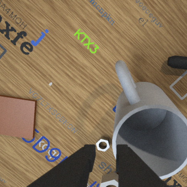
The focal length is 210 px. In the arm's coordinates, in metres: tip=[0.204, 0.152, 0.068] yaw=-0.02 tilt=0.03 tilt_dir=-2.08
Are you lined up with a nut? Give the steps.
Nut: pixel (101, 147)
Going straight down, the gripper lands at: (114, 102)
Error right in the picture ≈ -0.018 m
Error up in the picture ≈ -0.060 m
Picture right, in the arm's axes = (cos(yaw), sin(yaw)) = (cos(-0.02), sin(-0.02)) = (1.000, -0.020)
Picture up, in the arm's axes = (-sin(yaw), cos(yaw)) = (0.020, 1.000)
Move = error right × picture right + error up × picture up = -0.018 × (1.000, -0.020) + (-0.060) × (0.020, 1.000) = (-0.019, -0.060) m
Target = tip + move = (0.204, 0.152) + (-0.019, -0.060) = (0.185, 0.092) m
Length of the move = √((-0.019)² + (-0.060)²) = 0.063 m
Lined up (within 0.02 m)? 0.063 ≥ 0.02, so no
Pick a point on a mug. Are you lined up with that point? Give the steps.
Mug: pixel (151, 125)
Going straight down, the gripper lands at: (114, 102)
Error right in the picture ≈ 0.049 m
Error up in the picture ≈ -0.030 m
Picture right, in the arm's axes = (cos(yaw), sin(yaw)) = (cos(-0.02), sin(-0.02)) = (1.000, -0.020)
Picture up, in the arm's axes = (-sin(yaw), cos(yaw)) = (0.020, 1.000)
Move = error right × picture right + error up × picture up = 0.049 × (1.000, -0.020) + (-0.030) × (0.020, 1.000) = (0.048, -0.031) m
Target = tip + move = (0.204, 0.152) + (0.048, -0.031) = (0.252, 0.121) m
Length of the move = √(0.048² + (-0.031)²) = 0.057 m
Lined up (within 0.02 m)? 0.057 ≥ 0.02, so no
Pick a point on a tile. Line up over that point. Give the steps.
Tile: pixel (16, 116)
Going straight down, the gripper lands at: (114, 102)
Error right in the picture ≈ -0.124 m
Error up in the picture ≈ -0.017 m
Picture right, in the arm's axes = (cos(yaw), sin(yaw)) = (cos(-0.02), sin(-0.02)) = (1.000, -0.020)
Picture up, in the arm's axes = (-sin(yaw), cos(yaw)) = (0.020, 1.000)
Move = error right × picture right + error up × picture up = -0.124 × (1.000, -0.020) + (-0.017) × (0.020, 1.000) = (-0.124, -0.015) m
Target = tip + move = (0.204, 0.152) + (-0.124, -0.015) = (0.080, 0.137) m
Length of the move = √((-0.124)² + (-0.015)²) = 0.125 m
Lined up before moving (within 0.02 m)? 0.125 ≥ 0.02, so no
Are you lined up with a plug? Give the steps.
Plug: pixel (184, 63)
Going straight down, the gripper lands at: (114, 102)
Error right in the picture ≈ 0.082 m
Error up in the picture ≈ 0.052 m
Picture right, in the arm's axes = (cos(yaw), sin(yaw)) = (cos(-0.02), sin(-0.02)) = (1.000, -0.020)
Picture up, in the arm's axes = (-sin(yaw), cos(yaw)) = (0.020, 1.000)
Move = error right × picture right + error up × picture up = 0.082 × (1.000, -0.020) + 0.052 × (0.020, 1.000) = (0.083, 0.050) m
Target = tip + move = (0.204, 0.152) + (0.083, 0.050) = (0.287, 0.202) m
Length of the move = √(0.083² + 0.050²) = 0.097 m
Lined up (within 0.02 m)? 0.097 ≥ 0.02, so no
